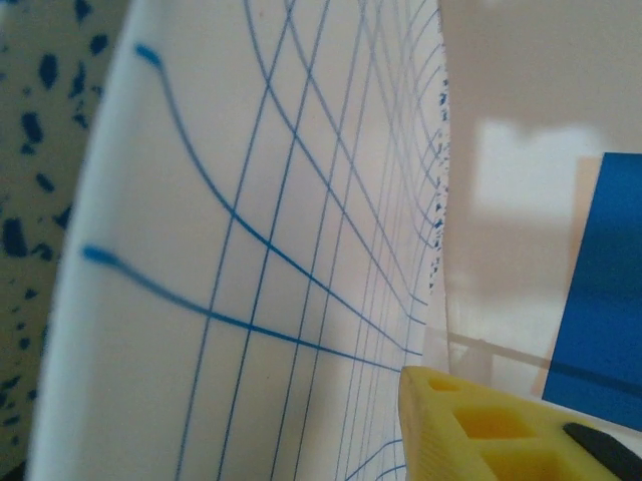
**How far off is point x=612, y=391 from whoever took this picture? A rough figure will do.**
The camera is separated from point x=612, y=391 by 19 inches.

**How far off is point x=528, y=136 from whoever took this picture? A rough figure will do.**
The camera is separated from point x=528, y=136 by 12 inches.

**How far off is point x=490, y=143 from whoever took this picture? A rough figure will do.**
The camera is separated from point x=490, y=143 by 13 inches.

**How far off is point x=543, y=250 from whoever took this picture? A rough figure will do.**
The camera is separated from point x=543, y=250 by 15 inches.

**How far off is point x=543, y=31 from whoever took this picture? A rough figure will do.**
The camera is separated from point x=543, y=31 by 10 inches.

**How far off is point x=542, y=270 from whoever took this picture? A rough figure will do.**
The camera is separated from point x=542, y=270 by 16 inches.

